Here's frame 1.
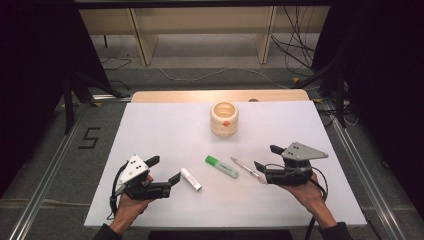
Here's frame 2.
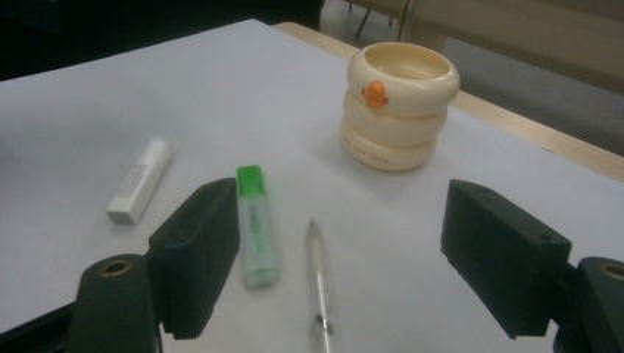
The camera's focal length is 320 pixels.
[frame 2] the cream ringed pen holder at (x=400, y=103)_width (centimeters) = 10
